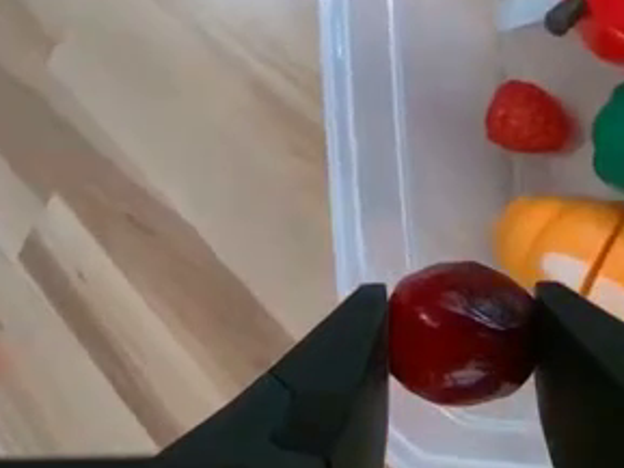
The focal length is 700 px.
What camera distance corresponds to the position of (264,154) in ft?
0.961

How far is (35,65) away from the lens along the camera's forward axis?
0.368 m

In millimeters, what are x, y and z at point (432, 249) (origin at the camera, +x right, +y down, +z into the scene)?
(45, 5, 254)

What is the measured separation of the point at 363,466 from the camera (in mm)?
78

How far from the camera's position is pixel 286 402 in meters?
0.070

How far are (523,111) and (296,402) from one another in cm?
16.9

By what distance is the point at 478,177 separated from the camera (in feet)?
0.799

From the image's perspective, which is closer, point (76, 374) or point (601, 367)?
point (601, 367)

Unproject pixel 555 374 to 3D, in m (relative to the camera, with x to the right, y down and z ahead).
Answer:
(0.031, 0.018, 0.088)

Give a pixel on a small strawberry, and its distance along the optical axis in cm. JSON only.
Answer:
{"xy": [530, 121], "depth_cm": 21.4}

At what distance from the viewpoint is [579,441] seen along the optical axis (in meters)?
0.080

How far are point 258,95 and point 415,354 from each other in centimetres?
21.2

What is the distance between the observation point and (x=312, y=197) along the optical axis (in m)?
0.281

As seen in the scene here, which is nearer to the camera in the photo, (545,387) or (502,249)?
(545,387)

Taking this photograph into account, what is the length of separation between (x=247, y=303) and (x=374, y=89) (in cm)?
10.3

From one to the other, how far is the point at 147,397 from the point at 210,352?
4.3 centimetres

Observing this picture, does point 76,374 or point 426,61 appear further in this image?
point 76,374

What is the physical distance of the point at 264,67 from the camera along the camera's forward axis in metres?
0.292
